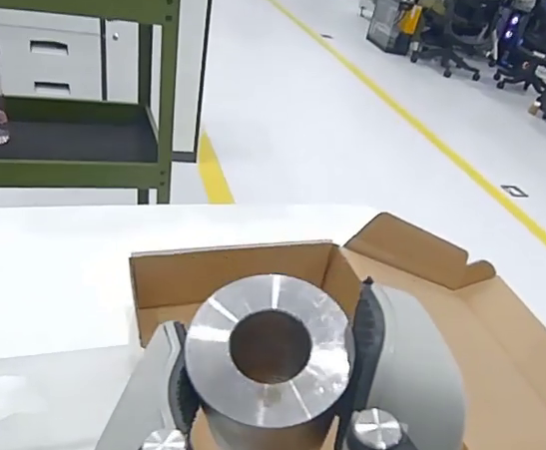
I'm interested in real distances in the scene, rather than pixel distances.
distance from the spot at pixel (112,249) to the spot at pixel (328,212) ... 0.298 metres.
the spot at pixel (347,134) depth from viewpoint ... 2.663 metres.
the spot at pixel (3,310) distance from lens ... 0.463 metres.
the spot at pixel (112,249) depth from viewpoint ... 0.560 metres.
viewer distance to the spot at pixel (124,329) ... 0.463 metres.
